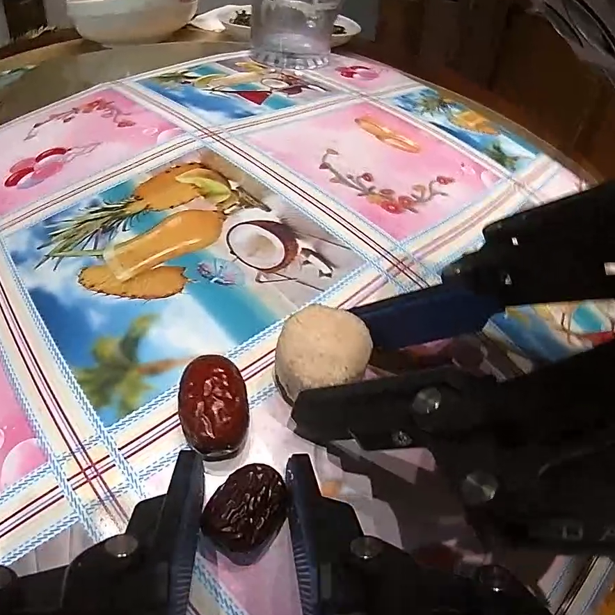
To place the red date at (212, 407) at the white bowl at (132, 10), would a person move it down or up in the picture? Up.
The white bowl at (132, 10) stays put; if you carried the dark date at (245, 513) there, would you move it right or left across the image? Left.
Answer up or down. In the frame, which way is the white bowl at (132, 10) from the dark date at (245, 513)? Up.
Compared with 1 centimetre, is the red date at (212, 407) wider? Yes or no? Yes.
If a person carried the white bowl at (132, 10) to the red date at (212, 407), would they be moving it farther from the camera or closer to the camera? Closer.
